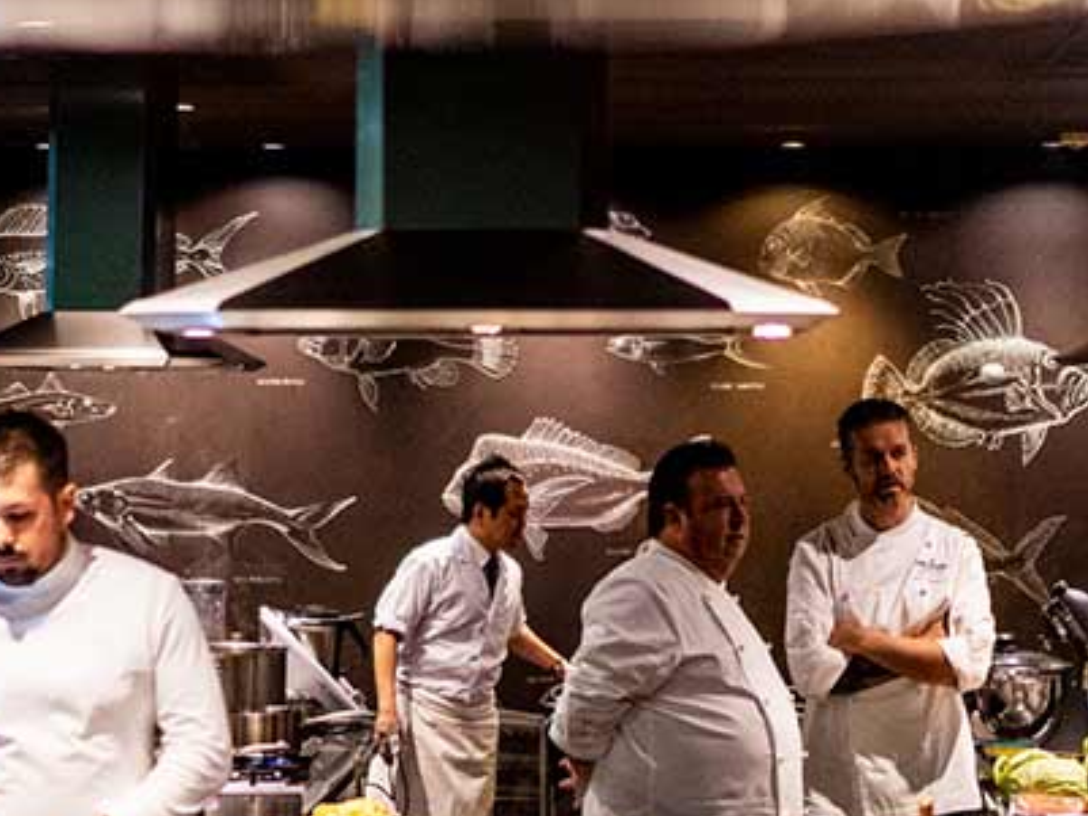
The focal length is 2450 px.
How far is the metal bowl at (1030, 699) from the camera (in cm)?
659.8
